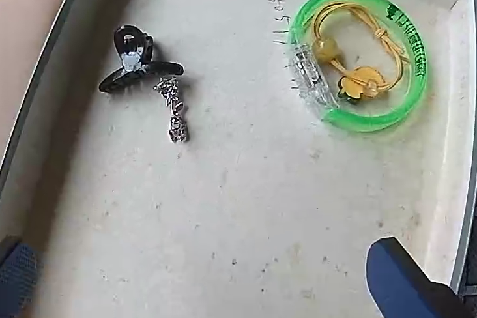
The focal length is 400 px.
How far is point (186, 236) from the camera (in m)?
0.186
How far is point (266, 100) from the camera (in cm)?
20.0
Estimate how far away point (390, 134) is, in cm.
19.0
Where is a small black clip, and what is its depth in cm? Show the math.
Pixel: (132, 44)
Opposite edges: (128, 25), (141, 79)
Apparent size = √((141 - 128)² + (79 - 25)²) = 56 px
Real size ≈ 2.7 cm
Distance from the camera = focal length × real size / apparent size = 400 × 2.7 / 56 = 19.3 cm
